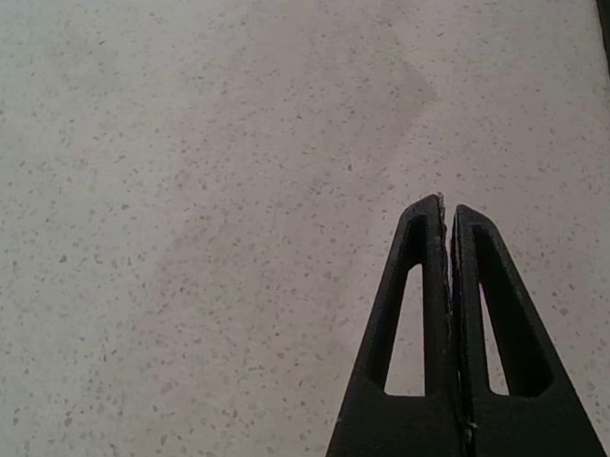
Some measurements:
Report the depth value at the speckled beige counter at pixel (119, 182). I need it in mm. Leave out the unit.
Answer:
361
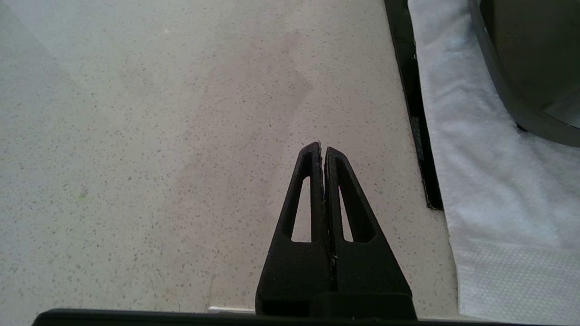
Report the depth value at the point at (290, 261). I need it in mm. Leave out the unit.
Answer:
78
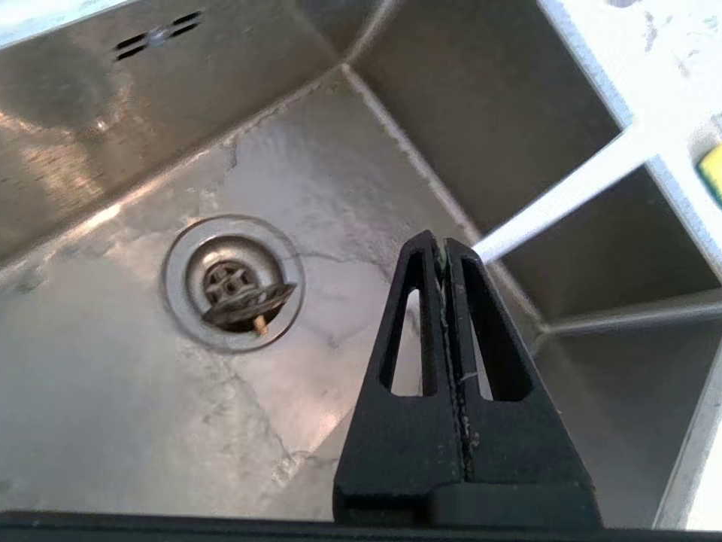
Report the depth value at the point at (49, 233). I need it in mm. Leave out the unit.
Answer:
395
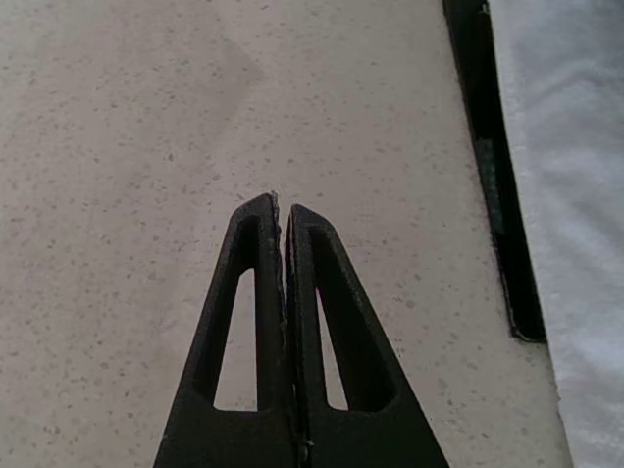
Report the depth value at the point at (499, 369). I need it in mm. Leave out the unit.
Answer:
308
